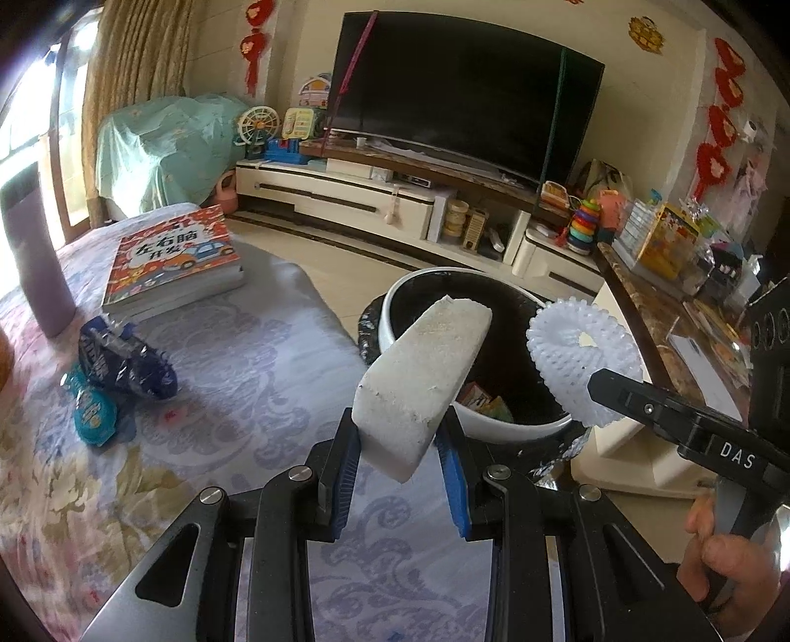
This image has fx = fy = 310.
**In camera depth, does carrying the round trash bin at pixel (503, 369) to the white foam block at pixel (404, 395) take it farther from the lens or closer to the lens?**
closer

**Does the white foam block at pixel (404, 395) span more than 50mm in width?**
nope

